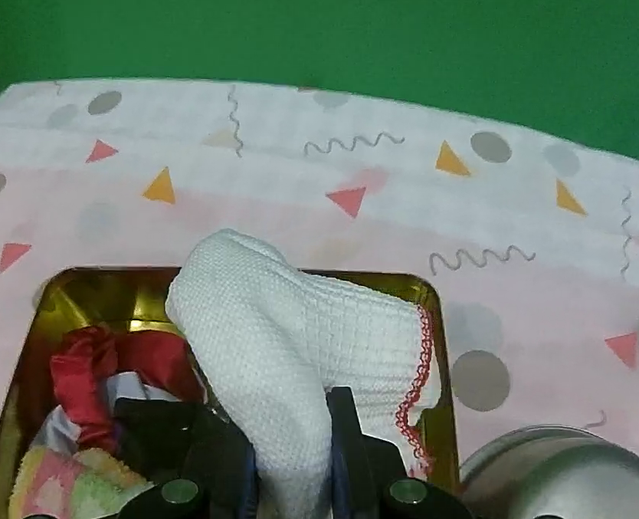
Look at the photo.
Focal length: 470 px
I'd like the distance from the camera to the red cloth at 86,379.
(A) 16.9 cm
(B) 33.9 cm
(A) 16.9 cm
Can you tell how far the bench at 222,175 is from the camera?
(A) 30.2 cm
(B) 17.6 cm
(A) 30.2 cm
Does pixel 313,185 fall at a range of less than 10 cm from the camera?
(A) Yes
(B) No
(B) No
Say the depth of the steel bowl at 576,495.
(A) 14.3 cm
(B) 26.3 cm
(A) 14.3 cm
